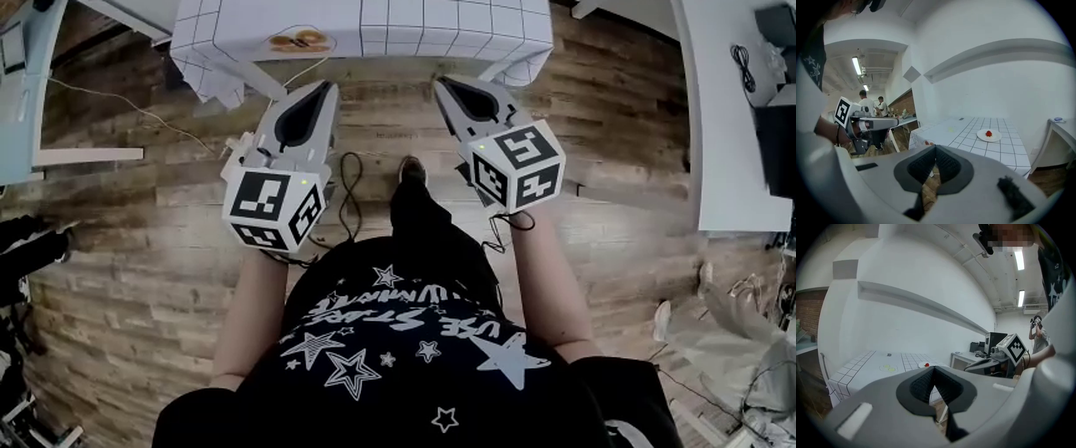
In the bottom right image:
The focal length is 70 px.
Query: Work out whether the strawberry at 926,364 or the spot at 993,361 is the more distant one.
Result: the strawberry at 926,364
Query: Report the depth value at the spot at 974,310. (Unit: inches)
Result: roughly 57in
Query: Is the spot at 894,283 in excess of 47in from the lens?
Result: no
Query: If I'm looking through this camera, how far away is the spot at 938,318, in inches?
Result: roughly 41in
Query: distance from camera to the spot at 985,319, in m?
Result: roughly 2.00m
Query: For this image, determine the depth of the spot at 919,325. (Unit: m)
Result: roughly 0.87m
